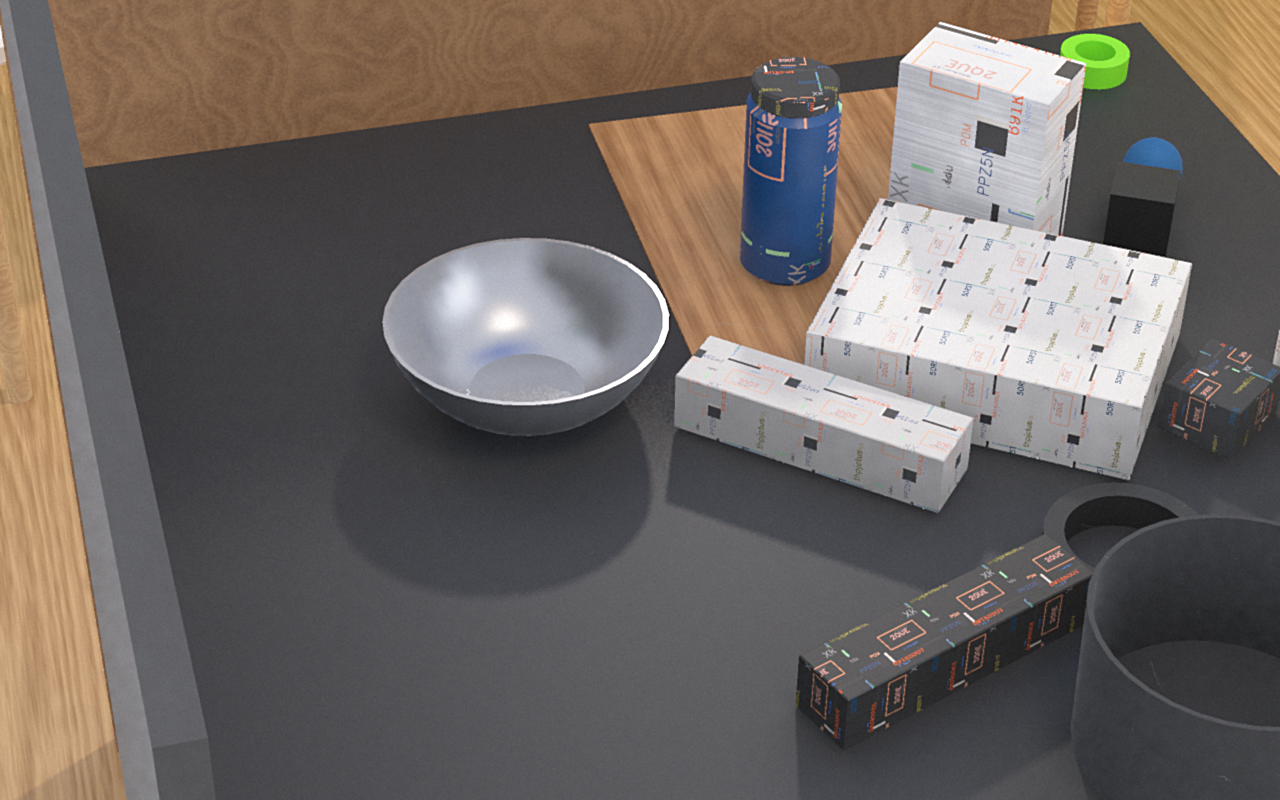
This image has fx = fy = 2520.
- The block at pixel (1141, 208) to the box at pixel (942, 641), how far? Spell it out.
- Forty-eight centimetres.
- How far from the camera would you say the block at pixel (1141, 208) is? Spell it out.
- One hundred seventy-six centimetres.
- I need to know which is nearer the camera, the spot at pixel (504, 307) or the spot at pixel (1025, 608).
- The spot at pixel (1025, 608).
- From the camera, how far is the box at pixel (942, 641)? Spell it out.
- One hundred forty centimetres.
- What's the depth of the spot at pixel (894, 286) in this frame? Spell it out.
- One hundred sixty-four centimetres.
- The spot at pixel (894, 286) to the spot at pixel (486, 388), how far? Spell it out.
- Twenty-seven centimetres.
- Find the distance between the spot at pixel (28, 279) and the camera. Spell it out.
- Three hundred nine centimetres.
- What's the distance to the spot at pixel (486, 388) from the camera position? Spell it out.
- One hundred sixty-four centimetres.
